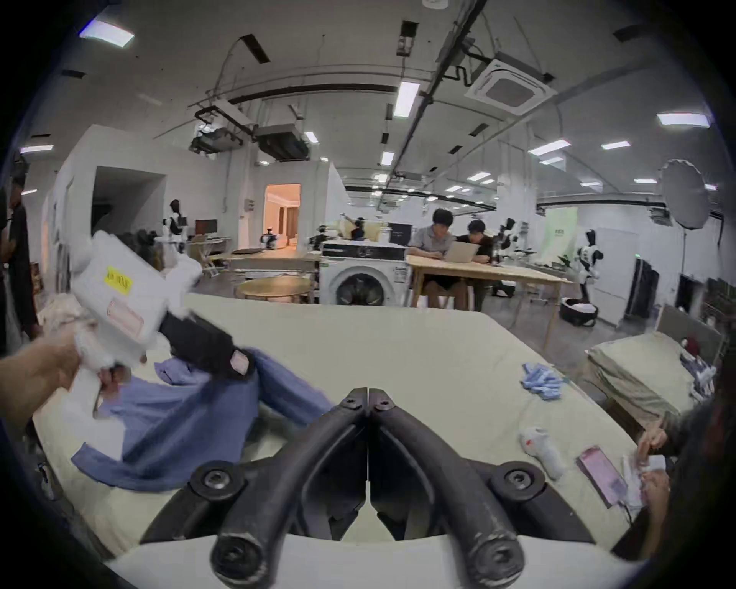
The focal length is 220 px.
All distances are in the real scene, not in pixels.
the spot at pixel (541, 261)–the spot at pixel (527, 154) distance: 13 ft.
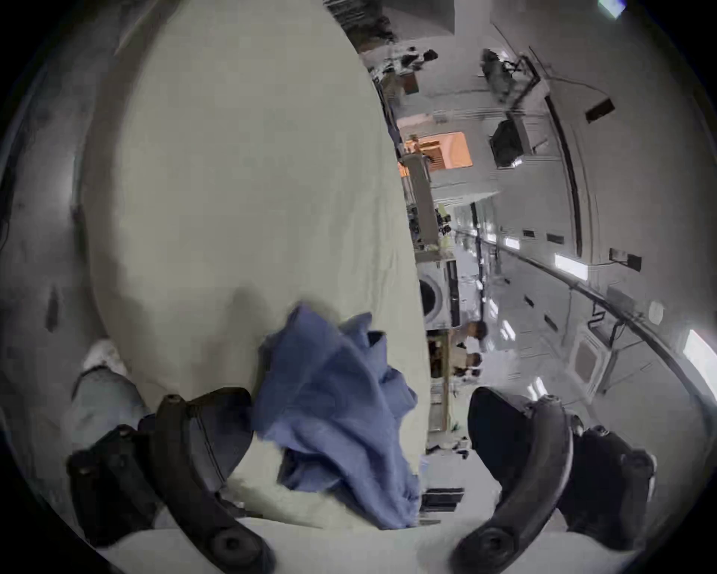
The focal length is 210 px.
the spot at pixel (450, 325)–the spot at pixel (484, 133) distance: 21 ft.
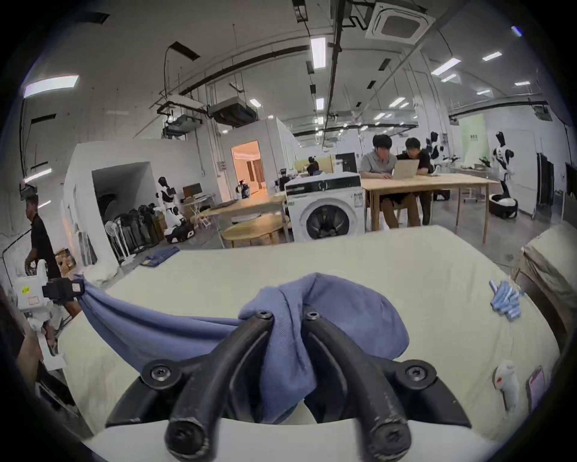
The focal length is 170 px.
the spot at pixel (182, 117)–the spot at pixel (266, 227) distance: 17 ft.
